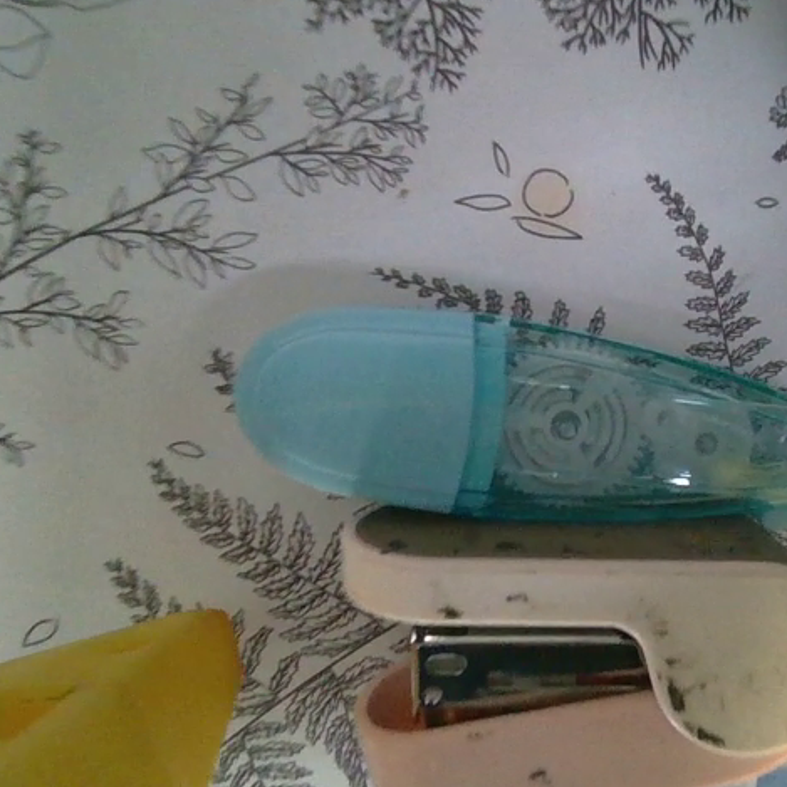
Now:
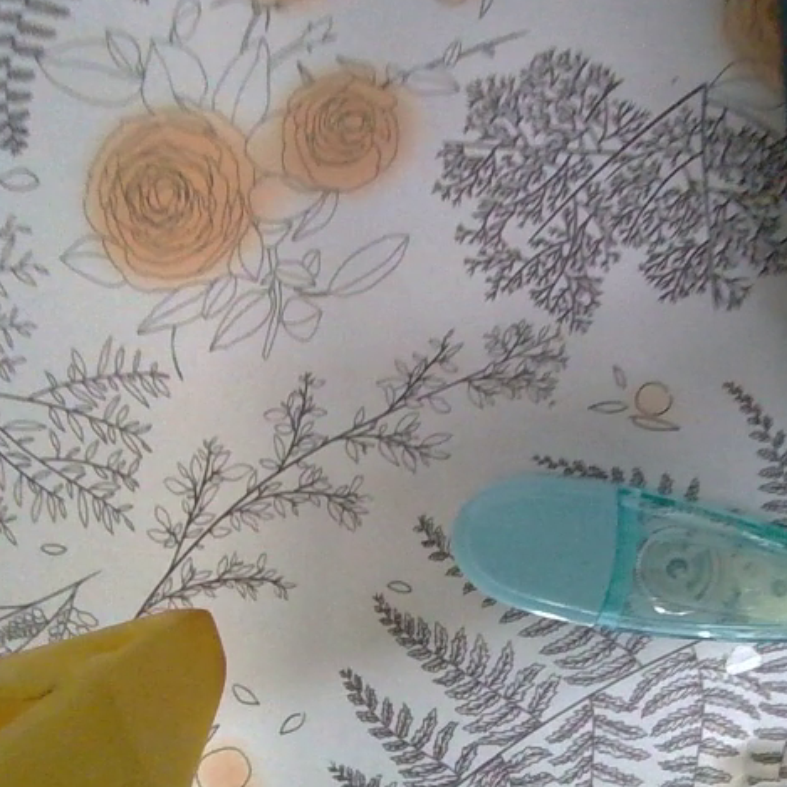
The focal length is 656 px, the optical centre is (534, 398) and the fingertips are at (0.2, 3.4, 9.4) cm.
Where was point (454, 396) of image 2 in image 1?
[259, 176]
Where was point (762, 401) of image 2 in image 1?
[696, 205]
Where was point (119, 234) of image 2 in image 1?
out of view
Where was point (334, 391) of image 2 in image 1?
[77, 161]
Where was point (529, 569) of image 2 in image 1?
[351, 439]
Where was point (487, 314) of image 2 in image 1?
[309, 53]
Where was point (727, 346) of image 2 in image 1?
[653, 122]
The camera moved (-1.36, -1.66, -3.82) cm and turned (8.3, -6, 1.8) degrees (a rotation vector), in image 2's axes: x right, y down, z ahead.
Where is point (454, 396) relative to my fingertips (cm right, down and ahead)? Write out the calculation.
Match in image 1: (259, 176)
Lens distortion: small
Without the rotation = (259, 176) rotated by (-8.3, 6, -1.8) degrees = (340, 291)
Shift in x = 340 - 454 = -114 px
Pixels from centre = 340 - 534 = -194 px
Depth = (focal length * move right - pixels from centre * move ahead) / shift = (656 * (-1.36) - (-194) * (-3.82)) / (-114) = (-892.16 - 741.08) / (-114) = -1633.24 / (-114) = 14.3 cm
Right of the camera = (x - centre x) * depth / focal length = (454 - 534) * 14.3 / 656 = -1.7 cm
Down from the camera = (y - centre y) * depth / focal length = (396 - 398) * 14.3 / 656 = 0.0 cm
From the fingertips = (right, down, depth) - fingertips = (-1.7, 0.0, 14.3) - (0.2, 3.4, 9.4) = (-1.9, -3.4, 4.9) cm
Between the fingers? no
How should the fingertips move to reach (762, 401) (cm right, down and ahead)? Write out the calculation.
Match in image 1: (696, 205)
Lens distortion: small
Without the rotation = (696, 205) rotated by (-8.3, 6, -1.8) degrees = (760, 294)
Shift in y = 294 - 401 = -107 px
Pixels from centre = 294 - 398 = -104 px
Depth = (focal length * move down - pixels from centre * move ahead) / shift = (656 * (-1.66) - (-104) * (-3.82)) / (-107) = (-1088.96 - 397.28) / (-107) = -1486.24 / (-107) = 13.9 cm
Right of the camera = (x - centre x) * depth / focal length = (762 - 534) * 13.9 / 656 = 4.8 cm
Down from the camera = (y - centre y) * depth / focal length = (401 - 398) * 13.9 / 656 = 0.1 cm
From the fingertips = (right, down, depth) - fingertips = (4.8, 0.1, 13.9) - (0.2, 3.4, 9.4) = (4.6, -3.3, 4.5) cm
Between the fingers? no
